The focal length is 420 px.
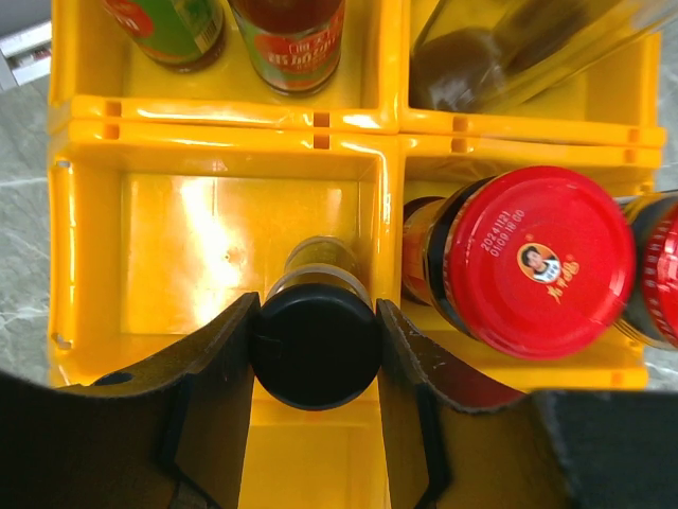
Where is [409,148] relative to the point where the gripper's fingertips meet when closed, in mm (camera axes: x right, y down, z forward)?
(38, -66, 37)

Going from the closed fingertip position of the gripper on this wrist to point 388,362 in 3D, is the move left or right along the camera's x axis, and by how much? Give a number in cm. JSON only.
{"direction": "right", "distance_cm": 2.0}

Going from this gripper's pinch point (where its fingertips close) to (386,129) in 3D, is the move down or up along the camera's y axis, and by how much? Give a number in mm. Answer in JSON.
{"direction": "up", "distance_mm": 73}

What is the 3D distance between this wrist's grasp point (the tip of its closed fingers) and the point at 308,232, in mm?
115

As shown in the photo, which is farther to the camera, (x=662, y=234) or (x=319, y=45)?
(x=319, y=45)

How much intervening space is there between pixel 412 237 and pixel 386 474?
0.110m

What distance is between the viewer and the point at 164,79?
247 mm

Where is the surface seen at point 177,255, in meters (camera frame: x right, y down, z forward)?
(-0.097, -0.001, 0.252)

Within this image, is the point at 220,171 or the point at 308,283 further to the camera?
the point at 220,171

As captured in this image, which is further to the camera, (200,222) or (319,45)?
(200,222)

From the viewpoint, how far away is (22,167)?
0.806ft

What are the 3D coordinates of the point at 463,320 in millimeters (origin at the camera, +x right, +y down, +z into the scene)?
(43, 22, 141)

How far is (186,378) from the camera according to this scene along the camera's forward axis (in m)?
0.078

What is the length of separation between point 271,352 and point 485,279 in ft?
0.232

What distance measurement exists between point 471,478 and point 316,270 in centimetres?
9.4

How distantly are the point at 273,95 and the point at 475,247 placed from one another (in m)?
0.174

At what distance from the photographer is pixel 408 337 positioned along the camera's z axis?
0.104 metres

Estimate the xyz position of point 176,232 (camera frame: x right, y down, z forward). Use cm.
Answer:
(-9.8, -1.5, 25.1)

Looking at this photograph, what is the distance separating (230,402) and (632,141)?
216mm

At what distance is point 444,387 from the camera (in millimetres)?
73

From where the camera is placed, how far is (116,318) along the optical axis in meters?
0.243

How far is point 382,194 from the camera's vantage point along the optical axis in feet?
0.599

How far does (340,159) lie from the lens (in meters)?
0.188

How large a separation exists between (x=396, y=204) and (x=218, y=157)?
85 millimetres

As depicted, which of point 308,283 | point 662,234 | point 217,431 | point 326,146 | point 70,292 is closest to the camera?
point 217,431

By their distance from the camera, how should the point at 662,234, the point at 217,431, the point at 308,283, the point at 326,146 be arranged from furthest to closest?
the point at 326,146, the point at 662,234, the point at 308,283, the point at 217,431

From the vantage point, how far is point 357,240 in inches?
10.15
